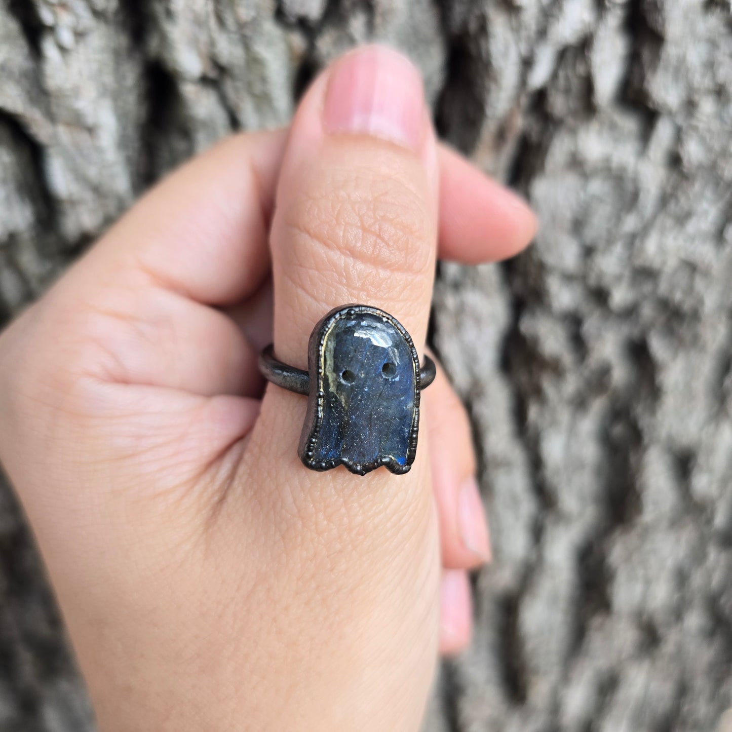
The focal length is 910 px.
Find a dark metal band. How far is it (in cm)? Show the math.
Position in the image: (303, 377)
Edges: (259, 370), (433, 376)
Apparent span = √((433 - 259)² + (376 - 370)²) = 174 px
True span ≈ 2.1 cm
Depth = focal length × true span / apparent span = 910 × 2.1 / 174 = 11.0 cm
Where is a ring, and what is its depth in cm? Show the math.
Position in the image: (357, 391)
Edges: (345, 306), (368, 471)
Apparent span = √((368 - 345)² + (471 - 306)²) = 167 px
True span ≈ 2.0 cm
Depth = focal length × true span / apparent span = 910 × 2.0 / 167 = 10.9 cm
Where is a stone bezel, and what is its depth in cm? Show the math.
Position in the image: (320, 396)
Edges: (345, 305), (356, 473)
Apparent span = √((356 - 345)² + (473 - 305)²) = 168 px
True span ≈ 2.0 cm
Depth = focal length × true span / apparent span = 910 × 2.0 / 168 = 10.8 cm
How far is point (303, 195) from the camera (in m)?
0.114
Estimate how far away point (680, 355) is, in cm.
14.5
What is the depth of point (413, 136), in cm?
12.2
